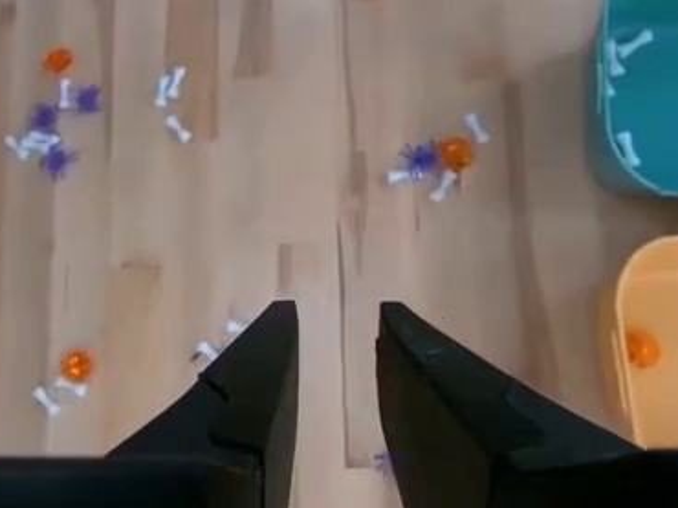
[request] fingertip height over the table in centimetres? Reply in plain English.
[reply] The drop is 30.9 cm.
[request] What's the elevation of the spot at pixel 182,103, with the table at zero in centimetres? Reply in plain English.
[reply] It's 0.0 cm up.
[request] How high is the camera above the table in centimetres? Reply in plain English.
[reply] It's 42.0 cm up.
